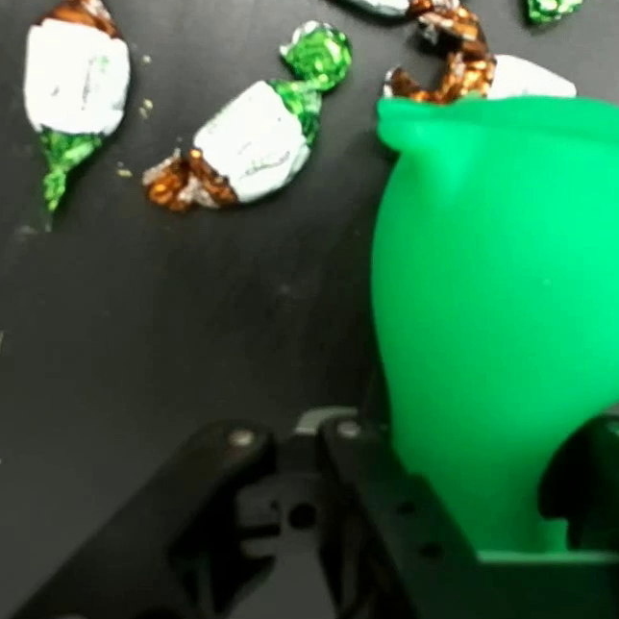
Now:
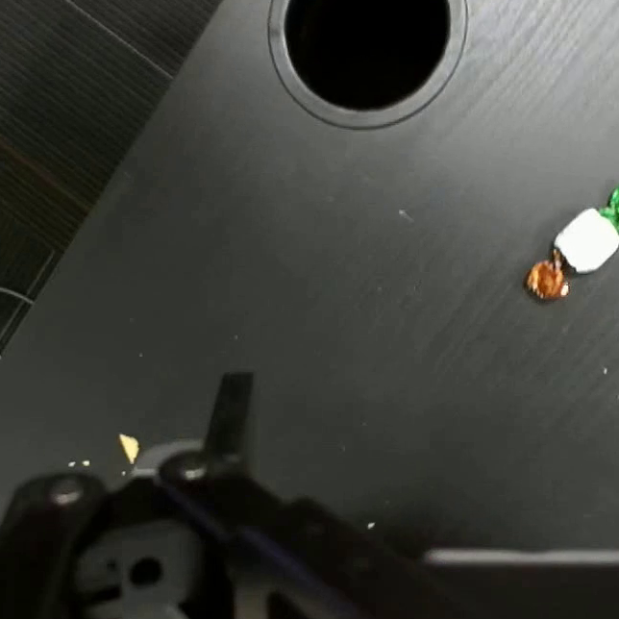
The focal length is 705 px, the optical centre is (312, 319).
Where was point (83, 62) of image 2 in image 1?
out of view
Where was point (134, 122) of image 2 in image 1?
out of view
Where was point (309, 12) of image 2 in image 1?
out of view
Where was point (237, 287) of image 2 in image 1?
out of view
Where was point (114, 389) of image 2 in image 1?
out of view
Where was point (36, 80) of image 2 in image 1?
out of view
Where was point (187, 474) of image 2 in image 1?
on the gripper
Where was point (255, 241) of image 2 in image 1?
out of view
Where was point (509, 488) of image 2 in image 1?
out of view
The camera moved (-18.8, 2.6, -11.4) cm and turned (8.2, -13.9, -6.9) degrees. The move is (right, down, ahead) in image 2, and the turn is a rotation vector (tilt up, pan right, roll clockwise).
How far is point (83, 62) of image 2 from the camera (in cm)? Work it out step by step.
Same point in image 1: out of view, so can't triangulate
Depth by eye ≈ 111.7 cm
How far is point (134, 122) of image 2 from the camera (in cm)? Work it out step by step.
Same point in image 1: out of view, so can't triangulate
Depth by eye ≈ 111.7 cm
